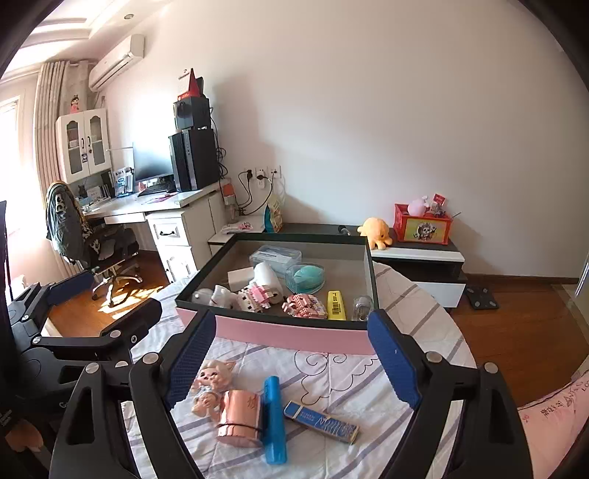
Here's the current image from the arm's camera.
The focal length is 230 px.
Comparing the pink block toy at (258, 295) and the teal brush case at (306, 276), the smaller distance from the camera belongs to the pink block toy.
The depth of the blue packet at (320, 422) is 0.175 m.
The real-world distance between pixel (381, 79) and the low dark cabinet at (416, 254) is approximately 1.040 m.
Of the white desk at (158, 217) and the rose-gold cylinder at (239, 418), the camera is closer to the rose-gold cylinder.
